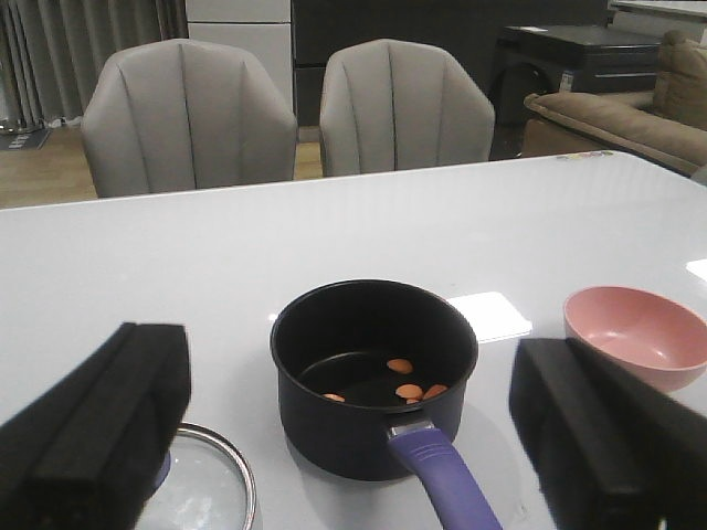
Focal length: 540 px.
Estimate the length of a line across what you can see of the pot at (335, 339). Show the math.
Physical size ~ 14.6 cm
Opposite edges: (282, 422), (463, 400)
Size in the image = sqrt((463 - 282)**2 + (422 - 400)**2) = 182 px
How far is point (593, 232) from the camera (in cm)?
81.1
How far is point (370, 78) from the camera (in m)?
1.383
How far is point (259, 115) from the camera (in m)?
1.286
